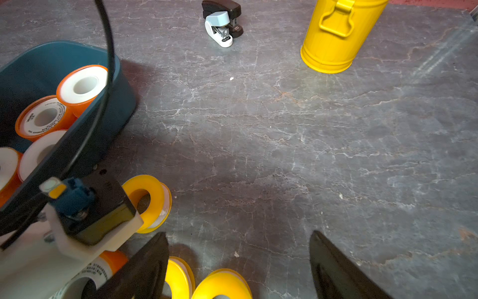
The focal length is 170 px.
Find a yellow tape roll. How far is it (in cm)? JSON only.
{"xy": [142, 185], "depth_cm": 19.4}
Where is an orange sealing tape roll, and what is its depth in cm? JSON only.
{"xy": [80, 86], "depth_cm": 23.2}
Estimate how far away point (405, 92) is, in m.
0.269
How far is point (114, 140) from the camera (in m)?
0.249
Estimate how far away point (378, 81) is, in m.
0.281
